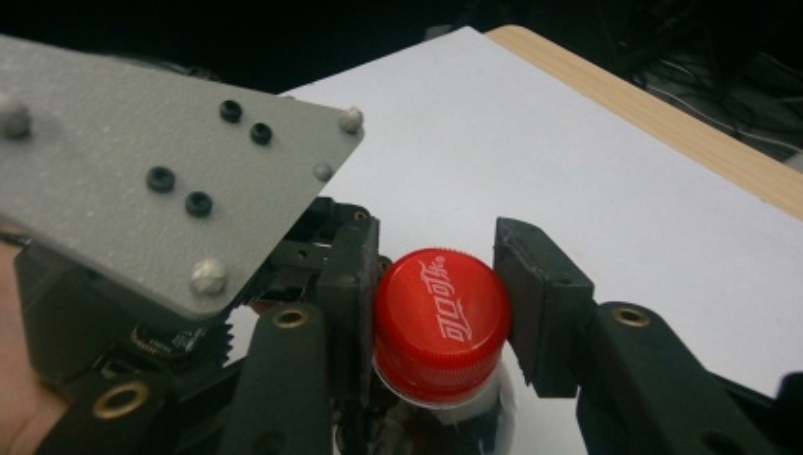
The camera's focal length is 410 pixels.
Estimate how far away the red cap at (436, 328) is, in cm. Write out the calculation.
Actual size: about 3.2 cm
Edges: (376, 326), (509, 331)
Apparent size = sqrt((509 - 376)^2 + (331 - 326)^2) = 133 px
Depth = focal length * actual size / apparent size = 410 * 3.2 / 133 = 9.9 cm
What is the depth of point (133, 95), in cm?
6.2
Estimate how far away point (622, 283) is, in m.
0.311
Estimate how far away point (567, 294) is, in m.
0.087
